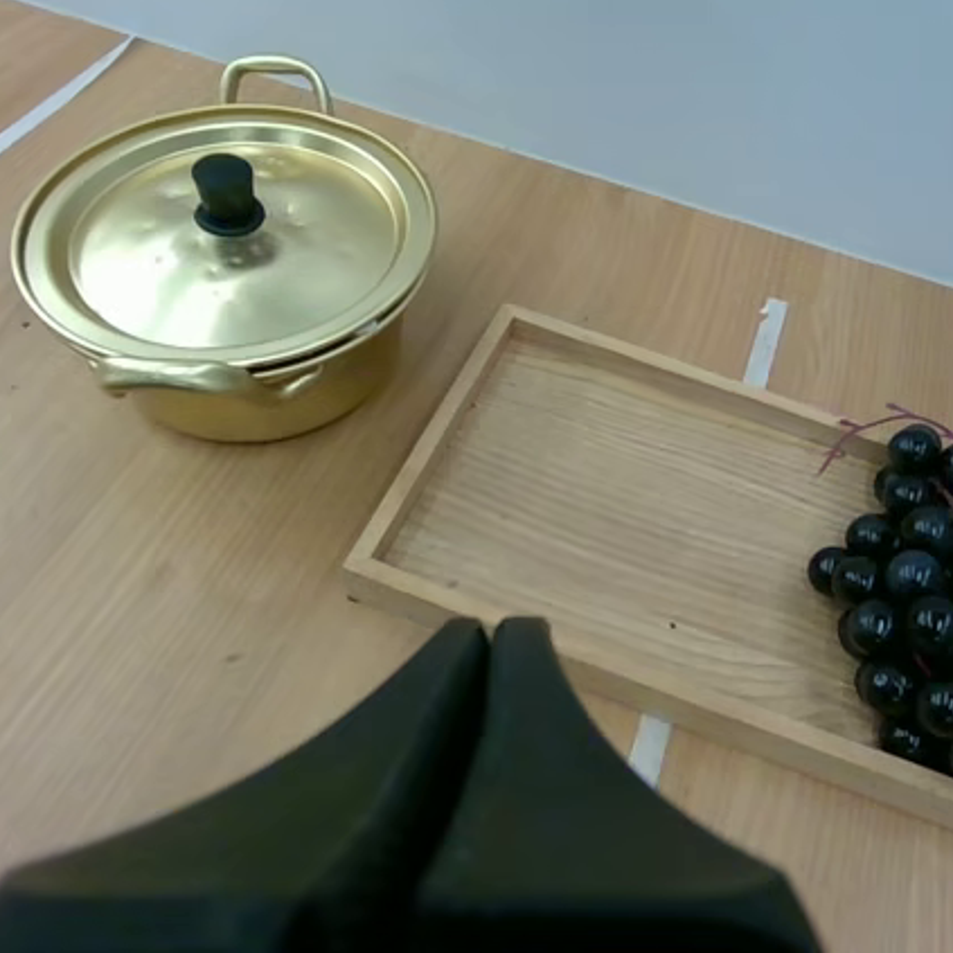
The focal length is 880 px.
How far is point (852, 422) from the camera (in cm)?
40.3
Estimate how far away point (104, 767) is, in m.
0.305
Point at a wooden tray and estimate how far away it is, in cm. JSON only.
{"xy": [595, 485], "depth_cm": 39.2}
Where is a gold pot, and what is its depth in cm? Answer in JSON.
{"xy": [230, 253], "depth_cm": 35.9}
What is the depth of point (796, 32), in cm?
44.0
